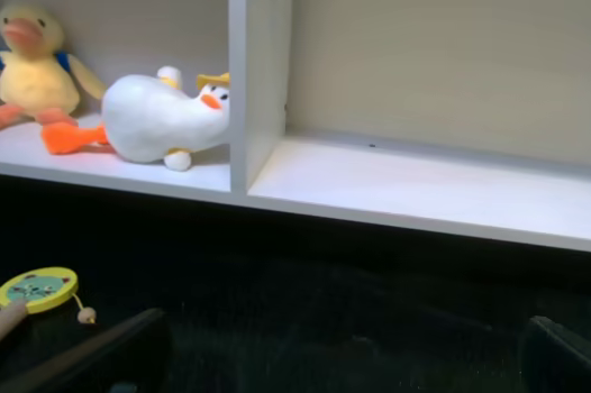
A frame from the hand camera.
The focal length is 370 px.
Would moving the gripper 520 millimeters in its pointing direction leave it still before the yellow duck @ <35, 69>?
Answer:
No.
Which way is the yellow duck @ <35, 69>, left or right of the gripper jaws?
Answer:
Left.
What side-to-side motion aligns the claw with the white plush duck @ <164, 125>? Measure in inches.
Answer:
Left by 6.2 inches.
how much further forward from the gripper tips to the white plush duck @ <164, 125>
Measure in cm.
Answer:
22.9 centimeters.
